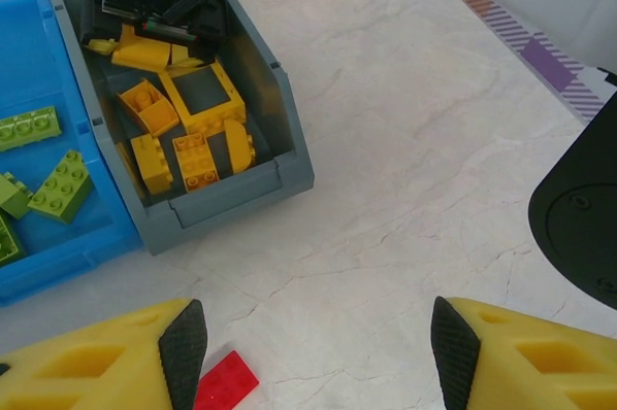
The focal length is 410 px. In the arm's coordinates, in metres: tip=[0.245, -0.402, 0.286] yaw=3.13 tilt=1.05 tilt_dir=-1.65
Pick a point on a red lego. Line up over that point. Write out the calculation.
Red lego: pixel (230, 381)
Where the gripper would land: (273, 401)
Offset right in the picture ≈ -0.033 m
Offset up in the picture ≈ 0.011 m
Picture right, in the arm's axes = (cos(yaw), sin(yaw)) = (cos(3.13), sin(3.13)) = (-1.000, 0.012)
Picture up, in the arm's axes = (-sin(yaw), cos(yaw)) = (-0.012, -1.000)
Move = offset right · picture right + offset up · picture up = -0.033 · (-1.000, 0.012) + 0.011 · (-0.012, -1.000) = (0.033, -0.011) m
Target = tip + move = (0.245, -0.402) + (0.033, -0.011) = (0.278, -0.413) m
Length of the move = √(0.033² + (-0.011)²) = 0.035 m
Lined up already (within 0.02 m)? 0.035 ≥ 0.02, so no
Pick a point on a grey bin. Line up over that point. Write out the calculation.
Grey bin: pixel (170, 217)
Where the gripper would land: (273, 401)
Offset right in the picture ≈ -0.089 m
Offset up in the picture ≈ 0.122 m
Picture right, in the arm's axes = (cos(yaw), sin(yaw)) = (cos(3.13), sin(3.13)) = (-1.000, 0.012)
Picture up, in the arm's axes = (-sin(yaw), cos(yaw)) = (-0.012, -1.000)
Move = offset right · picture right + offset up · picture up = -0.089 · (-1.000, 0.012) + 0.122 · (-0.012, -1.000) = (0.088, -0.123) m
Target = tip + move = (0.245, -0.402) + (0.088, -0.123) = (0.333, -0.525) m
Length of the move = √(0.088² + (-0.123)²) = 0.151 m
Lined up already (within 0.02 m)? 0.151 ≥ 0.02, so no
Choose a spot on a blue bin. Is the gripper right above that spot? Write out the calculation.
Blue bin: pixel (33, 77)
Where the gripper would land: (273, 401)
Offset right in the picture ≈ -0.262 m
Offset up in the picture ≈ 0.283 m
Picture right, in the arm's axes = (cos(yaw), sin(yaw)) = (cos(3.13), sin(3.13)) = (-1.000, 0.012)
Picture up, in the arm's axes = (-sin(yaw), cos(yaw)) = (-0.012, -1.000)
Move = offset right · picture right + offset up · picture up = -0.262 · (-1.000, 0.012) + 0.283 · (-0.012, -1.000) = (0.259, -0.286) m
Target = tip + move = (0.245, -0.402) + (0.259, -0.286) = (0.504, -0.688) m
Length of the move = √(0.259² + (-0.286)²) = 0.386 m
Lined up (within 0.02 m)? 0.386 ≥ 0.02, so no
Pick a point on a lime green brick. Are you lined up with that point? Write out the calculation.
Lime green brick: pixel (19, 130)
Where the gripper would land: (273, 401)
Offset right in the picture ≈ -0.265 m
Offset up in the picture ≈ 0.229 m
Picture right, in the arm's axes = (cos(yaw), sin(yaw)) = (cos(3.13), sin(3.13)) = (-1.000, 0.012)
Picture up, in the arm's axes = (-sin(yaw), cos(yaw)) = (-0.012, -1.000)
Move = offset right · picture right + offset up · picture up = -0.265 · (-1.000, 0.012) + 0.229 · (-0.012, -1.000) = (0.262, -0.232) m
Target = tip + move = (0.245, -0.402) + (0.262, -0.232) = (0.507, -0.634) m
Length of the move = √(0.262² + (-0.232)²) = 0.350 m
Lined up (within 0.02 m)? 0.350 ≥ 0.02, so no
